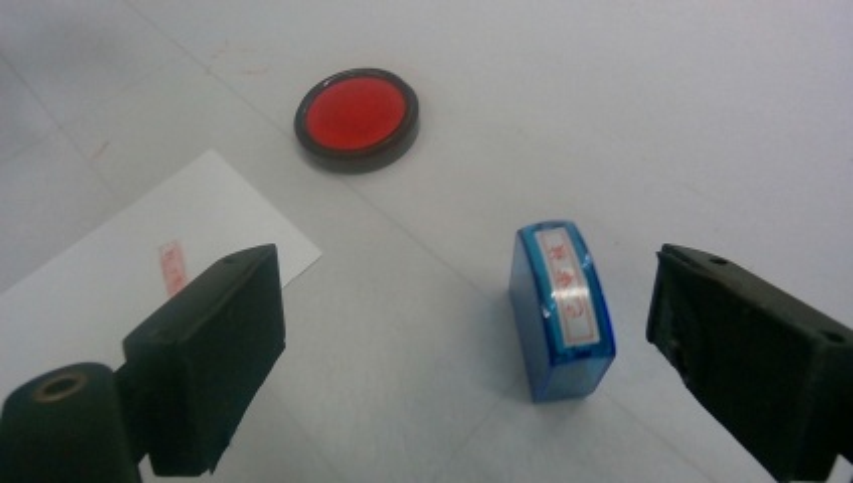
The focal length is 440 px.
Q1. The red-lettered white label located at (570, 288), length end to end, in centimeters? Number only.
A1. 3.7

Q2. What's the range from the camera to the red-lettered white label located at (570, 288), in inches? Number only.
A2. 5.1

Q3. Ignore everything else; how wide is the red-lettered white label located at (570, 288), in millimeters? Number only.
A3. 11

